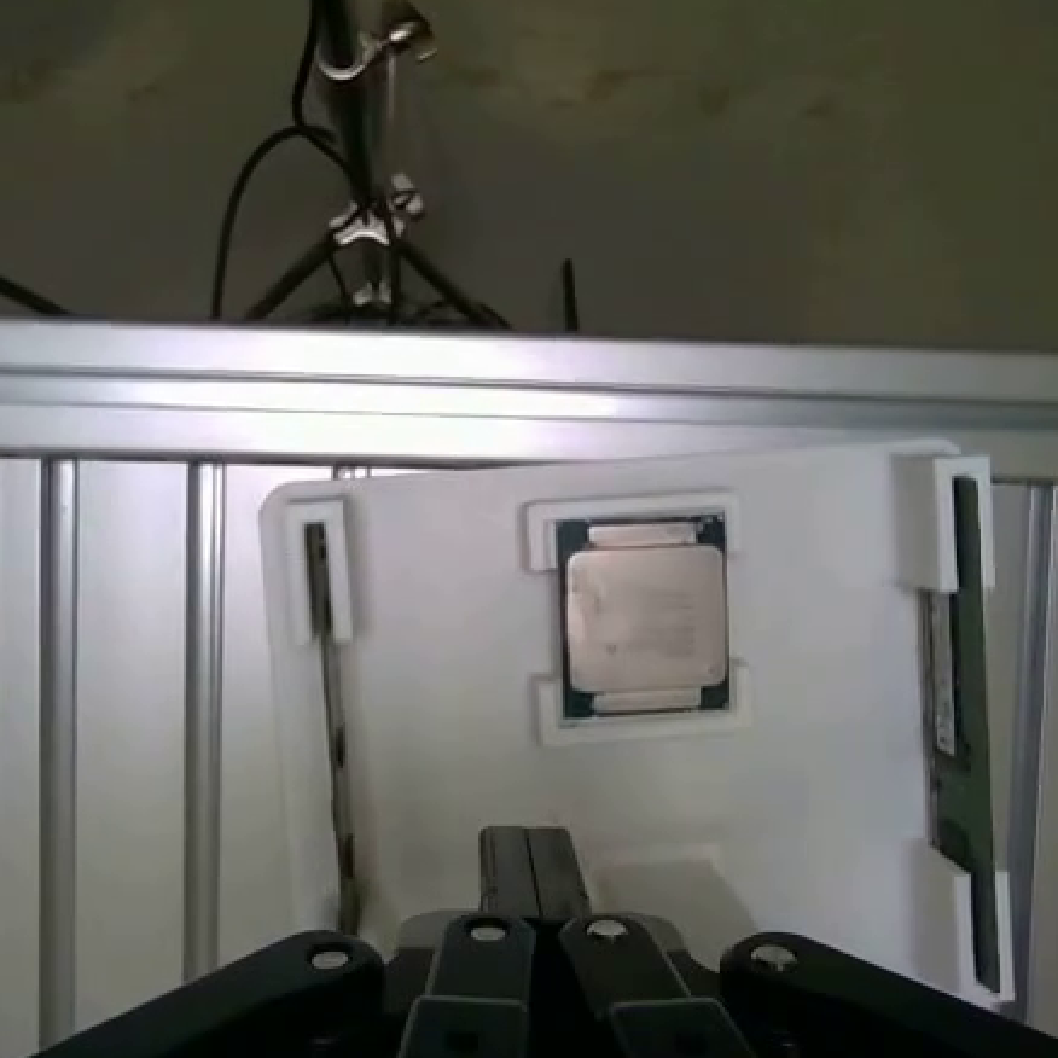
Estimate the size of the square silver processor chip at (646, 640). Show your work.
Actual size ≈ 4.8 cm
Edge pixels: (644, 525), (648, 709)
Apparent size = √((648 - 644)² + (709 - 525)²) = 184 px
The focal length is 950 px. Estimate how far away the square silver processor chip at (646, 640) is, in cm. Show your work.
Distance from the camera = focal length · actual size / apparent size = 950 · 4.8 / 184 = 24.8 cm
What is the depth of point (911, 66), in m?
1.15
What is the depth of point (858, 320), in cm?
113.7
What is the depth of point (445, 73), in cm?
111.3
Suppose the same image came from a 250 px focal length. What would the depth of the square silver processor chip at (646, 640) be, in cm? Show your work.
Distance from the camera = focal length · actual size / apparent size = 250 · 4.8 / 184 = 6.5 cm
